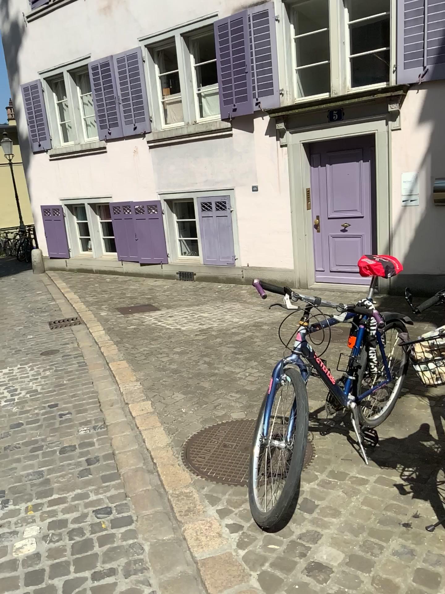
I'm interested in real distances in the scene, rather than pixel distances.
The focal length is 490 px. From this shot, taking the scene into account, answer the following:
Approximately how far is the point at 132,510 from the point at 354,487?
1036 millimetres

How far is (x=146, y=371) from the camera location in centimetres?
405

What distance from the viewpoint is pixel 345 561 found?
71.6 inches

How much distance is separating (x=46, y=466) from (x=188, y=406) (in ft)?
3.19

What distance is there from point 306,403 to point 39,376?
9.16ft

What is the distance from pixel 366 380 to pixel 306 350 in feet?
1.79

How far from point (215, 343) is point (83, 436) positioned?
1.80 metres

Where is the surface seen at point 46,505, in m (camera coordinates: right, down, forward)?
(-0.85, 1.01, 2.38)

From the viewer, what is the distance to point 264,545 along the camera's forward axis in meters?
1.93

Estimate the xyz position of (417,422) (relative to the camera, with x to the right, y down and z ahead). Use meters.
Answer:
(1.14, 0.75, 2.91)

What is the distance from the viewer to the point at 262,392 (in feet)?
11.5

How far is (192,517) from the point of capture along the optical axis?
214cm

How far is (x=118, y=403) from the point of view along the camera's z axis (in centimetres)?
353

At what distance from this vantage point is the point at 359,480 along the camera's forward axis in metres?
2.36

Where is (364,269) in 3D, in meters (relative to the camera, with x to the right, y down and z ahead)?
(0.74, -0.14, 2.62)

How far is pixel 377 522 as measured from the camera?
204 cm

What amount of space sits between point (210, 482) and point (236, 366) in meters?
1.65

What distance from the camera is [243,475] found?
2.40 meters
